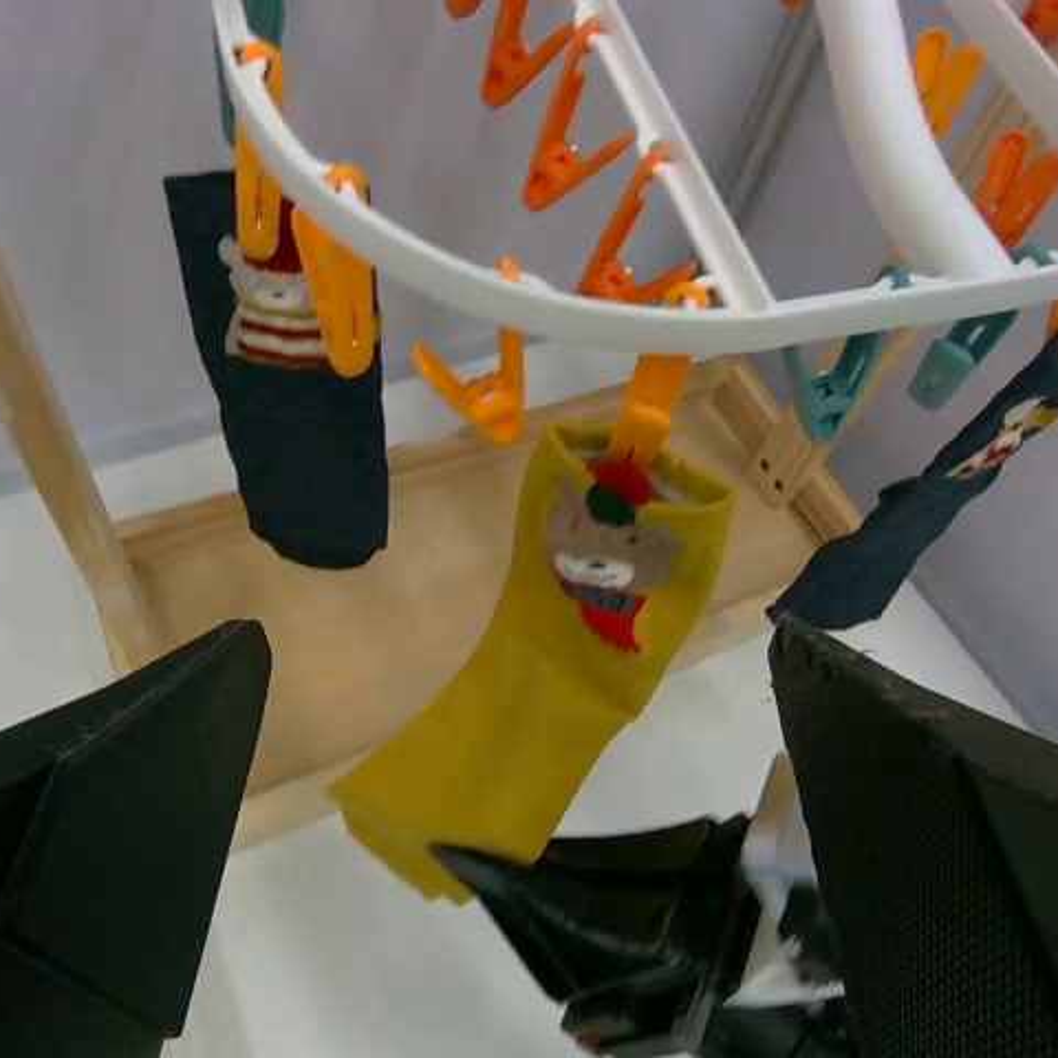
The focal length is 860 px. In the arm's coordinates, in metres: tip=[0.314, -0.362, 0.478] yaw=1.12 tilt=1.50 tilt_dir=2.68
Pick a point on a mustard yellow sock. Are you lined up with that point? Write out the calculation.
Mustard yellow sock: at (618, 545)
Where the gripper would land if lowered straight down: (412, 1002)
Gap right in the image ≈ 0.050 m
Gap up in the image ≈ 0.096 m
Image right, in the arm's axes = (cos(yaw), sin(yaw)) = (cos(1.12), sin(1.12)) = (0.436, 0.900)
Image up, in the arm's axes = (-sin(yaw), cos(yaw)) = (-0.900, 0.436)
Move = gap right × image right + gap up × image up = 0.050 × (0.436, 0.900) + 0.096 × (-0.900, 0.436) = (-0.065, 0.087) m
Goal = tip + move = (0.314, -0.362) + (-0.065, 0.087) = (0.249, -0.275) m
Length of the move = √((-0.065)² + 0.087²) = 0.109 m
Lined up (within 0.02 m)? 0.109 ≥ 0.02, so no
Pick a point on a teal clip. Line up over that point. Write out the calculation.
Teal clip: at (825, 397)
Where the gripper would land if lowered straight down: (412, 1002)
Gap right in the image ≈ 0.116 m
Gap up in the image ≈ 0.136 m
Image right, in the arm's axes = (cos(yaw), sin(yaw)) = (cos(1.12), sin(1.12)) = (0.436, 0.900)
Image up, in the arm's axes = (-sin(yaw), cos(yaw)) = (-0.900, 0.436)
Move = gap right × image right + gap up × image up = 0.116 × (0.436, 0.900) + 0.136 × (-0.900, 0.436) = (-0.072, 0.164) m
Goal = tip + move = (0.314, -0.362) + (-0.072, 0.164) = (0.242, -0.198) m
Length of the move = √((-0.072)² + 0.164²) = 0.179 m
Lined up to begin with (within 0.02 m)? 0.179 ≥ 0.02, so no
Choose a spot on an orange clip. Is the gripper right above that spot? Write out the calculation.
Orange clip: at (554, 170)
Where the gripper would land if lowered straight down: (412, 1002)
Gap right in the image ≈ 0.023 m
Gap up in the image ≈ 0.229 m
Image right, in the arm's axes = (cos(yaw), sin(yaw)) = (cos(1.12), sin(1.12)) = (0.436, 0.900)
Image up, in the arm's axes = (-sin(yaw), cos(yaw)) = (-0.900, 0.436)
Move = gap right × image right + gap up × image up = 0.023 × (0.436, 0.900) + 0.229 × (-0.900, 0.436) = (-0.196, 0.121) m
Goal = tip + move = (0.314, -0.362) + (-0.196, 0.121) = (0.118, -0.241) m
Length of the move = √((-0.196)² + 0.121²) = 0.230 m
Lined up (within 0.02 m)? 0.230 ≥ 0.02, so no
